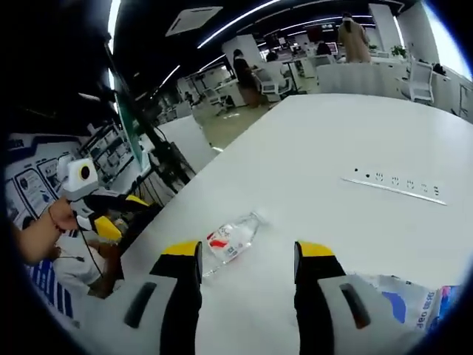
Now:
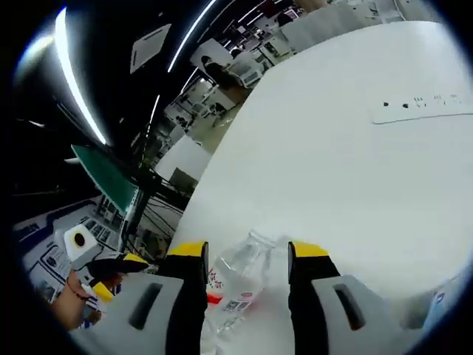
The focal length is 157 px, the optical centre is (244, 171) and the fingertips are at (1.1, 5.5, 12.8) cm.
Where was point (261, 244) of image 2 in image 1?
[257, 220]
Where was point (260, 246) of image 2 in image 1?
[257, 220]
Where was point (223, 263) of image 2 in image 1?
[232, 223]
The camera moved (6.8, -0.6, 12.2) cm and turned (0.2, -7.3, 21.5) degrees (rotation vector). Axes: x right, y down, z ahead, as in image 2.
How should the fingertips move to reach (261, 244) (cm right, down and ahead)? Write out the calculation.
Match in image 1: (257, 220)
Lens distortion: too large to triangulate
Estimated depth ~ 13.9 cm
Right of the camera ~ 1.6 cm
Down from the camera ~ 7.0 cm
From the fingertips = (right, down, depth) - fingertips = (1.6, 7.0, 13.9) - (1.1, 5.5, 12.8) = (0.5, 1.5, 1.1) cm
Between the fingers? maybe
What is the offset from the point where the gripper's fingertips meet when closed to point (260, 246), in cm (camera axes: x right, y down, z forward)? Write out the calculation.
Match in image 1: (257, 220)
Lens distortion: too large to triangulate
Estimated depth ~ 13.9 cm
Right of the camera ~ 1.5 cm
Down from the camera ~ 7.3 cm
From the fingertips = (right, down, depth) - fingertips = (1.5, 7.3, 13.9) - (1.1, 5.5, 12.8) = (0.4, 1.8, 1.1) cm
Between the fingers? maybe
